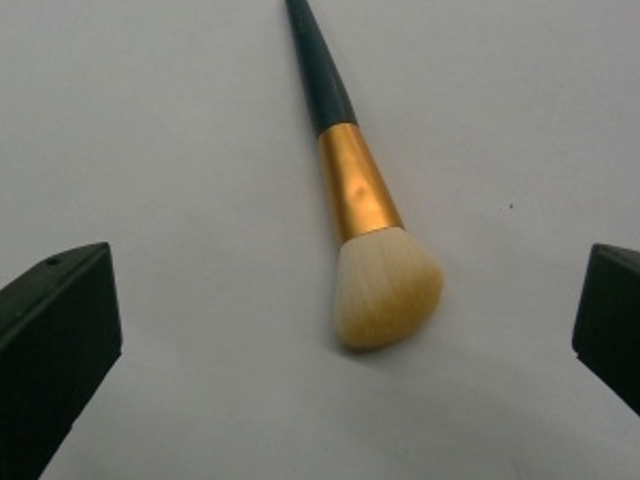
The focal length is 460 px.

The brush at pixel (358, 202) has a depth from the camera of 15.3 cm.
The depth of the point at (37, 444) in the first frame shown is 6.4 cm.
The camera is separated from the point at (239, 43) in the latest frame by 21.4 cm.
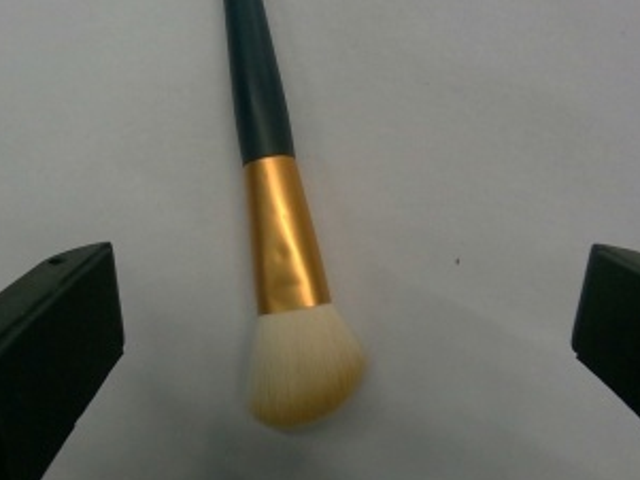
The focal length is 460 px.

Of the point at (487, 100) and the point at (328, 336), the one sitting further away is the point at (487, 100).
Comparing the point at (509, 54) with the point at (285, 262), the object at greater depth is the point at (509, 54).
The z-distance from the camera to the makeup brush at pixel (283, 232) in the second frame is 13.4 cm.
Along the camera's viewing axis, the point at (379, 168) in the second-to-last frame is 17.8 cm out.
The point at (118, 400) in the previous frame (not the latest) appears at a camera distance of 14.6 cm.
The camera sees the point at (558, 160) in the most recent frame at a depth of 15.2 cm.
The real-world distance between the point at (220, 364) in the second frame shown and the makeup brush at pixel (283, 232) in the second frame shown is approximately 4.9 cm.
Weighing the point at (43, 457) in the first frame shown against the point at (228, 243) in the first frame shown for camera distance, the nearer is the point at (43, 457) in the first frame shown.
